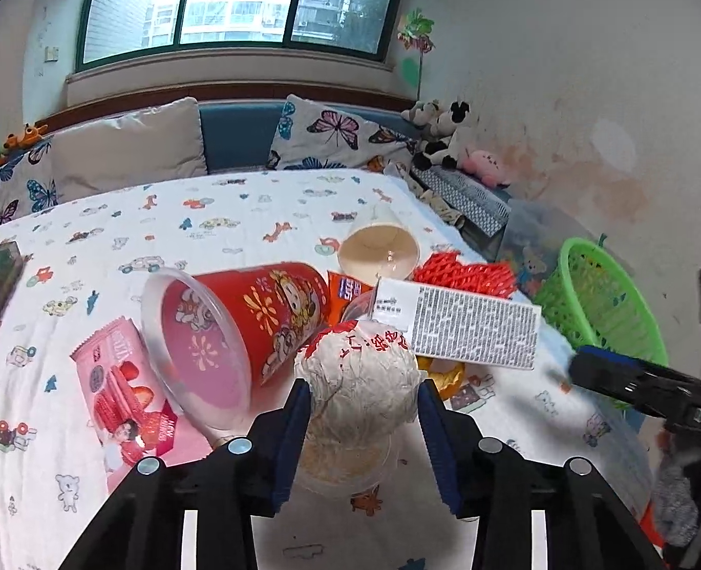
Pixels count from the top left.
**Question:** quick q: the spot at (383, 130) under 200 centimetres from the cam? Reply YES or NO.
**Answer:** YES.

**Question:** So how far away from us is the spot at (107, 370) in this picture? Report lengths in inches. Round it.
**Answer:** 6 inches.

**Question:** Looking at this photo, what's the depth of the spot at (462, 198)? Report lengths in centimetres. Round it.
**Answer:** 115 centimetres.

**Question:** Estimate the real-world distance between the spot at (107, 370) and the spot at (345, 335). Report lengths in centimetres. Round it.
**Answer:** 16 centimetres.

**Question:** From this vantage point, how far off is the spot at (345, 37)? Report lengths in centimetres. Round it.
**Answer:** 161 centimetres.

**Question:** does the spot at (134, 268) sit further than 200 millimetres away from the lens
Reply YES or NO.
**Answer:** YES.

